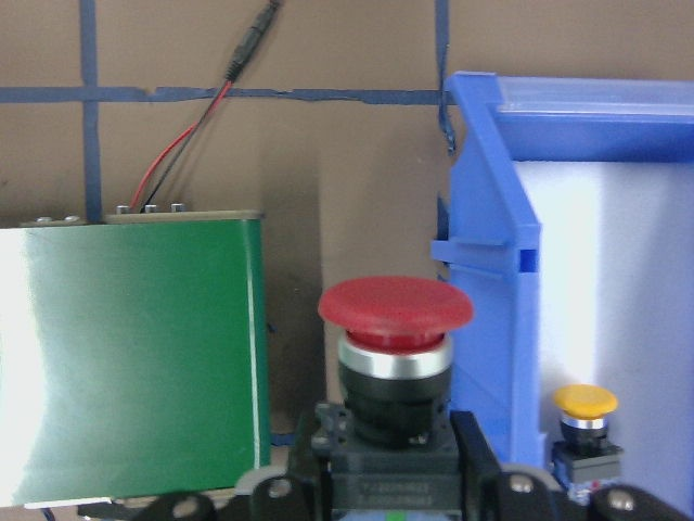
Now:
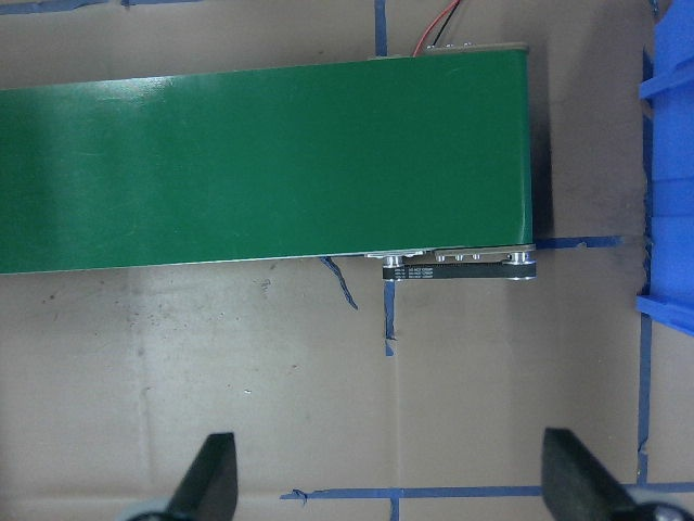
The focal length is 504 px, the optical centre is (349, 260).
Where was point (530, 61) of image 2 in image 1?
[298, 205]
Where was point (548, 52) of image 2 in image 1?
[320, 195]
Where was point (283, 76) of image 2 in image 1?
out of view
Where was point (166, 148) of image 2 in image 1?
out of view
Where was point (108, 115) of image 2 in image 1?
out of view
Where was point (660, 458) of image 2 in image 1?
out of view
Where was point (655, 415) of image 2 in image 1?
out of view
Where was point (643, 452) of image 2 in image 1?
out of view
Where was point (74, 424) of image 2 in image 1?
out of view
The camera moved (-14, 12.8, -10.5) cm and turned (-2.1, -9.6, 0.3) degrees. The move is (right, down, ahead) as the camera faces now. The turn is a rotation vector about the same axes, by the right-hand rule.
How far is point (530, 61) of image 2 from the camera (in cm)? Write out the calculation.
Same point in image 1: (298, 205)
Lens distortion: small
With the camera's turn undone = (298, 205) rotated by (2.1, 9.6, -0.3) degrees = (382, 186)
Parallax in x = 382 − 530 = -148 px
Pixels from centre = 382 − 349 = 33 px
Depth = (focal length × move right − pixels from centre × move ahead) / parallax = (504 × (-14) − 33 × (-10.5)) / (-148) = (-7056 − (-346.5)) / (-148) = -6709.5 / (-148) = 45.3 cm
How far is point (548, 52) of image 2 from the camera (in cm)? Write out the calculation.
Same point in image 1: (320, 195)
Lens distortion: small
With the camera's turn undone = (320, 195) rotated by (2.1, 9.6, -0.3) degrees = (404, 176)
Parallax in x = 404 − 548 = -144 px
Pixels from centre = 404 − 349 = 55 px
Depth = (focal length × move right − pixels from centre × move ahead) / parallax = (504 × (-14) − 55 × (-10.5)) / (-144) = (-7056 − (-577.5)) / (-144) = -6478.5 / (-144) = 45.0 cm
